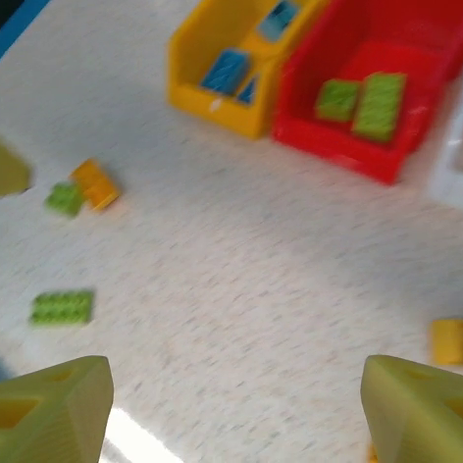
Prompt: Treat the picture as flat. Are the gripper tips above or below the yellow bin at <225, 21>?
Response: below

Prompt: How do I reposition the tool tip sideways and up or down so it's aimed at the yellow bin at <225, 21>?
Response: left 9 mm, up 94 mm

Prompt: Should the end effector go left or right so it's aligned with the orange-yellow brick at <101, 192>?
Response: left

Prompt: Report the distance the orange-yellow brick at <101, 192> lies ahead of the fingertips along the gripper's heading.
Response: about 314 mm

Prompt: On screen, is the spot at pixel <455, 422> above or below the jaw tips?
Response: below

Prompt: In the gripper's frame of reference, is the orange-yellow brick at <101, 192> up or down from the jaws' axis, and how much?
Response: down 71 mm

